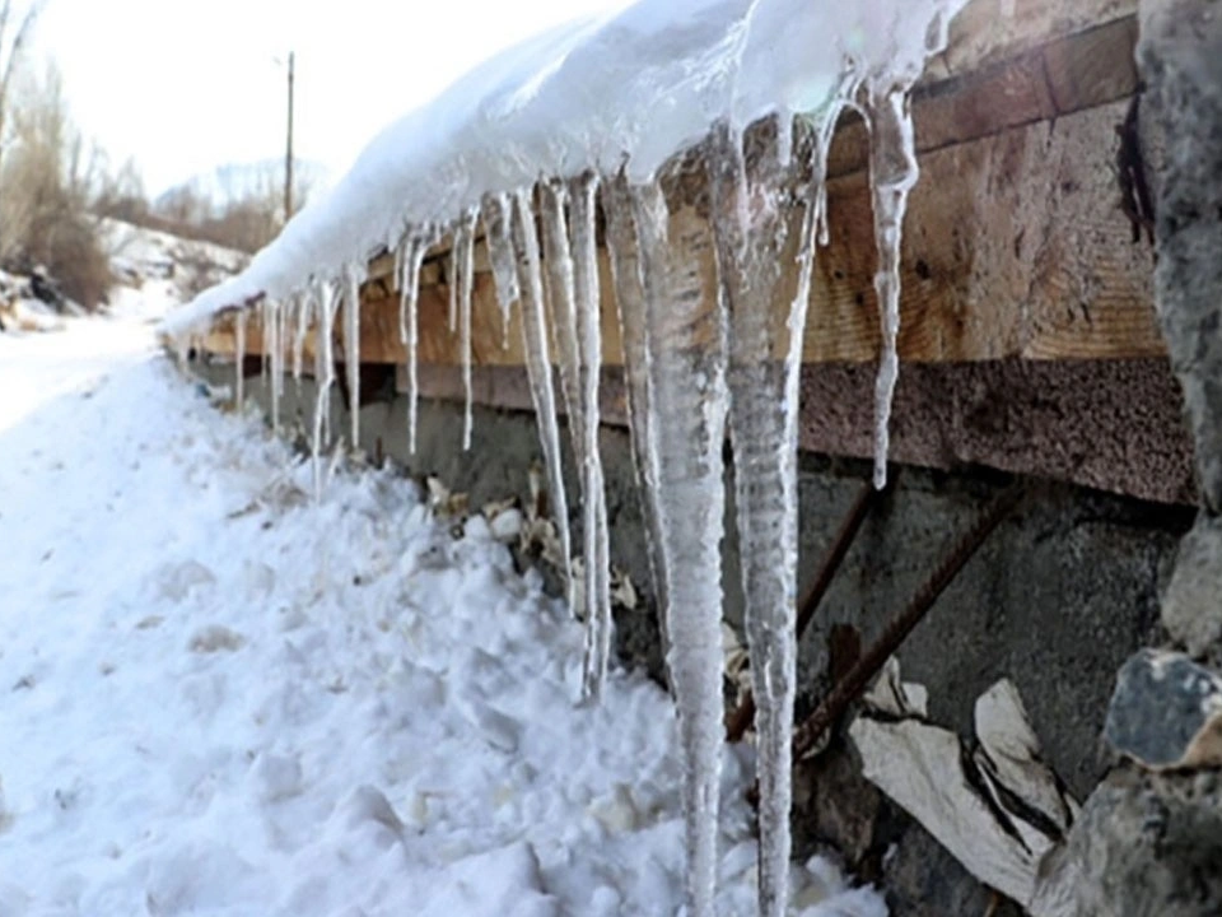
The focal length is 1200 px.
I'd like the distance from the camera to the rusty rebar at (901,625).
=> 1.194m
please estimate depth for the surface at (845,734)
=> 1.327m
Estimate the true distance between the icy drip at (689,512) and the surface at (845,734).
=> 0.425m
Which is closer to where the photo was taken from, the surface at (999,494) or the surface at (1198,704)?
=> the surface at (1198,704)
